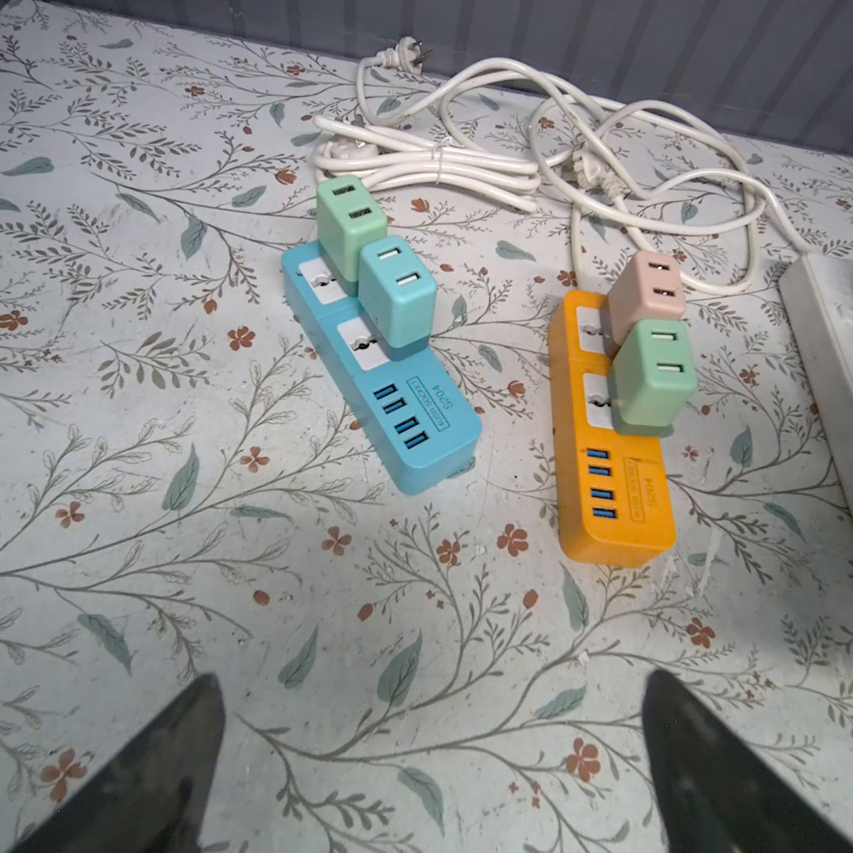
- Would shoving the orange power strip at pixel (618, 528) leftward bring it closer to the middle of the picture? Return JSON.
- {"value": "yes"}
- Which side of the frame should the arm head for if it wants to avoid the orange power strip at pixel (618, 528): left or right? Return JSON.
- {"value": "left"}
